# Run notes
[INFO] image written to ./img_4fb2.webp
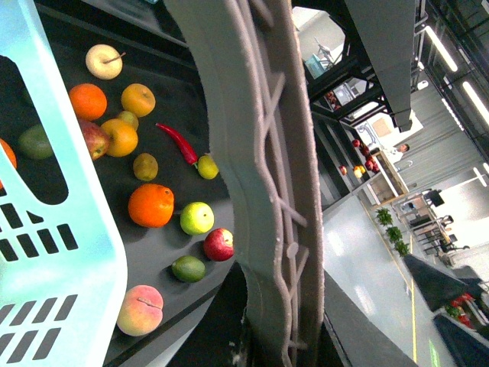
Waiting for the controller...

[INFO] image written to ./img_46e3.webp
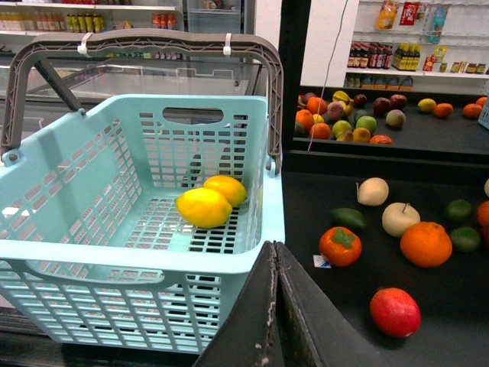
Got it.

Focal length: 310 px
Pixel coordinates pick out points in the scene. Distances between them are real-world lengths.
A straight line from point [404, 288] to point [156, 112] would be 0.583 m long.
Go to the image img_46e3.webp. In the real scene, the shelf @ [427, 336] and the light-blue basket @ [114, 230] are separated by 0.553 m, point to point.
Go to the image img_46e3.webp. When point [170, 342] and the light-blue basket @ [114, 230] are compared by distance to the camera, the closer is point [170, 342].
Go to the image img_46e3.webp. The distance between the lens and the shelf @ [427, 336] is 0.519 m.
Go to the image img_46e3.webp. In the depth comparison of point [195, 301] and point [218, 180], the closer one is point [195, 301].
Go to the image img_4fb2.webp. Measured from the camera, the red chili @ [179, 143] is 0.868 m away.
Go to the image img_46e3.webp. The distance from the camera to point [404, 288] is 0.606 m.
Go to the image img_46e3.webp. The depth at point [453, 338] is 0.519 m.
